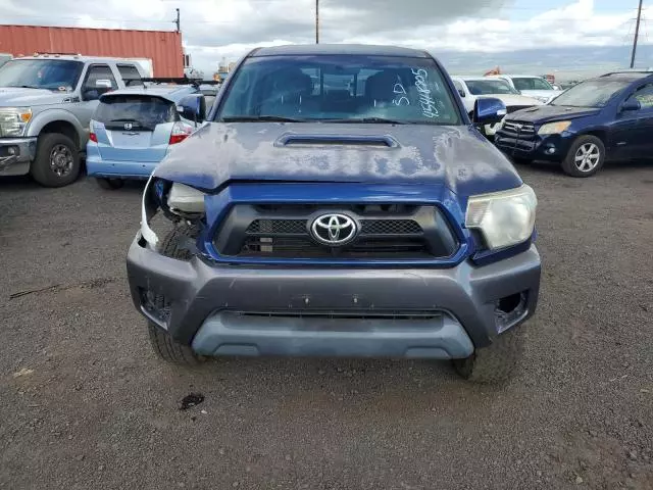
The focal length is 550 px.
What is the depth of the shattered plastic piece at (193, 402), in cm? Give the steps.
Opposite edges: (178, 408), (204, 395)
Real size ≈ 15.3 cm
Apparent size = sqrt((204 - 178)^2 + (408 - 395)^2) = 29 px
Depth = focal length * real size / apparent size = 550 * 15.3 / 29 = 290.2 cm
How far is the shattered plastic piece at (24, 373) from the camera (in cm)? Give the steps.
Opposite edges: (13, 373), (33, 371)
Real size ≈ 11.5 cm
Apparent size = sqrt((33 - 13)^2 + (373 - 371)^2) = 20 px
Depth = focal length * real size / apparent size = 550 * 11.5 / 20 = 316.2 cm
